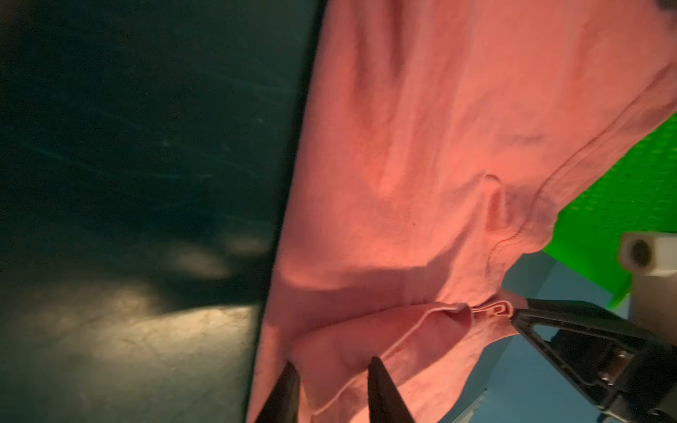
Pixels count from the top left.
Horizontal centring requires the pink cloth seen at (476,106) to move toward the left.
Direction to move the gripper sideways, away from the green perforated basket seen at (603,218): left.
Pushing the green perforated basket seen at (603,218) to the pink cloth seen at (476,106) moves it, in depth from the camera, closer
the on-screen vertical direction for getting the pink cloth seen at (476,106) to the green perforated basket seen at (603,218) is down
